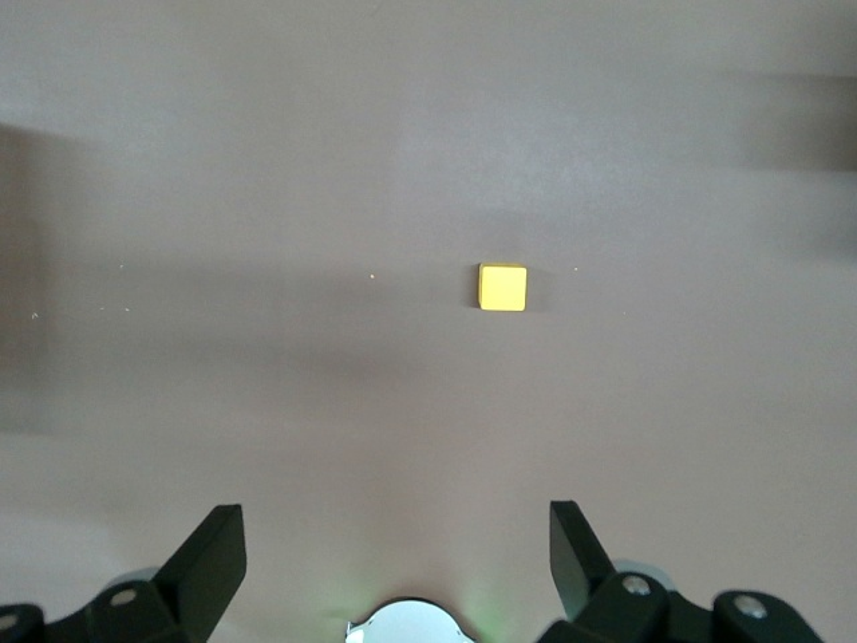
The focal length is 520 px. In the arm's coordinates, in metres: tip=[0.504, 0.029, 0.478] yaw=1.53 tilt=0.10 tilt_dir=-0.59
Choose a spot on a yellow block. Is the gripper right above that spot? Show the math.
Yellow block: pixel (501, 280)
Spot straight below the gripper: (439, 294)
Gap right in the picture ≈ 0.070 m
Gap up in the picture ≈ 0.023 m
Picture right, in the arm's axes = (cos(yaw), sin(yaw)) = (cos(1.53), sin(1.53)) = (0.041, 0.999)
Picture up, in the arm's axes = (-sin(yaw), cos(yaw)) = (-0.999, 0.041)
Move = gap right × picture right + gap up × picture up = 0.070 × (0.041, 0.999) + 0.023 × (-0.999, 0.041) = (-0.020, 0.071) m
Goal = tip + move = (0.504, 0.029) + (-0.020, 0.071) = (0.484, 0.100) m
Length of the move = √((-0.020)² + 0.071²) = 0.074 m
Lined up (within 0.02 m)? 0.074 ≥ 0.02, so no
